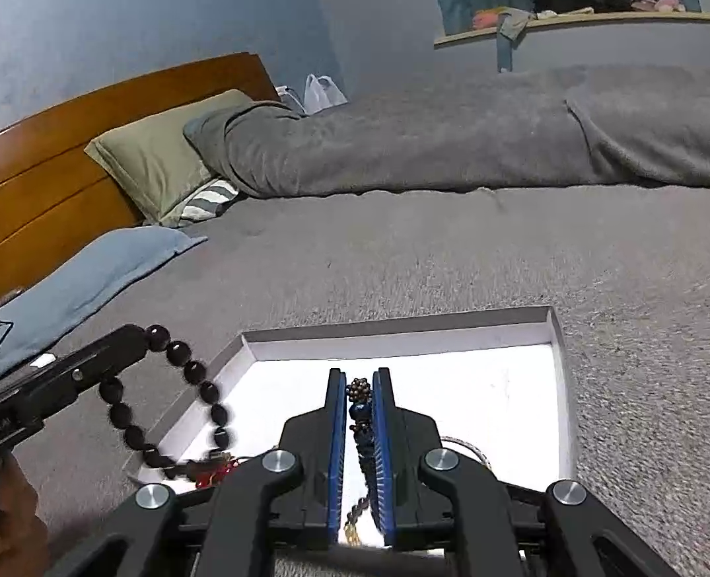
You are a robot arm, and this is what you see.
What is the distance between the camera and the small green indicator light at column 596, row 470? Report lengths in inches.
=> not in the image
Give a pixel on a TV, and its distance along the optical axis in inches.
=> can't see any TV
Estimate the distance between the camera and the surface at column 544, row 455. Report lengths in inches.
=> 8.1 inches
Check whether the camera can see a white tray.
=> yes
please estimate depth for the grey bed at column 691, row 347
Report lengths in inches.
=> 8.7 inches
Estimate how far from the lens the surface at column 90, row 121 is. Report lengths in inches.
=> 43.2 inches
